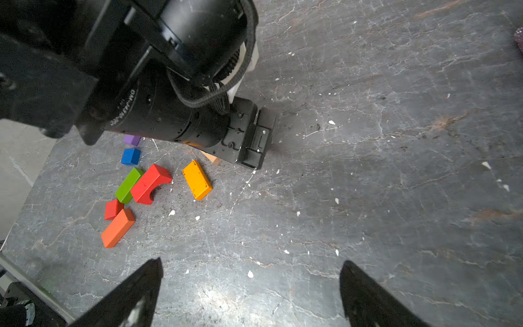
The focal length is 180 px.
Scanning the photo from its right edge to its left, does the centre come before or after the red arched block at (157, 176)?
before
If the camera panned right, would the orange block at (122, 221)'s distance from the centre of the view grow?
yes
